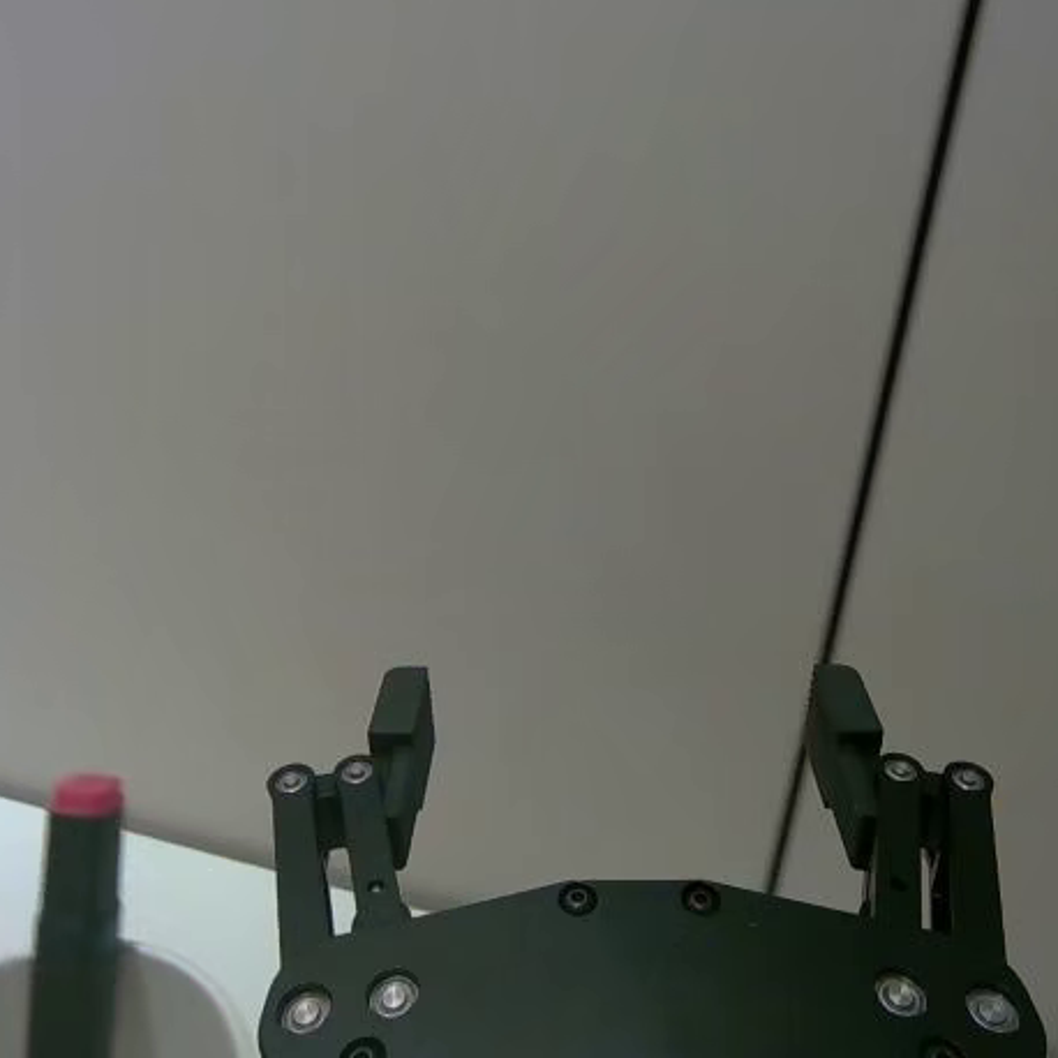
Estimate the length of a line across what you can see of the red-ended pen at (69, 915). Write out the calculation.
True size ≈ 1.6 cm
Edge pixels: (41, 914), (117, 919)
Size in pixels = √((117 − 41)² + (919 − 914)²) = 76 px
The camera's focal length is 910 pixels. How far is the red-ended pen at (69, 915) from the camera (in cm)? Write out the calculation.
Depth = focal length × true size ÷ size in pixels = 910 × 1.6 ÷ 76 = 19.2 cm
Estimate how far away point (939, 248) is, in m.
0.23
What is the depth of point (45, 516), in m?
0.34
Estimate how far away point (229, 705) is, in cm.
35.2
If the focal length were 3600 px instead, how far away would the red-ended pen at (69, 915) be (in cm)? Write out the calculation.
Depth = focal length × true size ÷ size in pixels = 3600 × 1.6 ÷ 76 = 75.8 cm
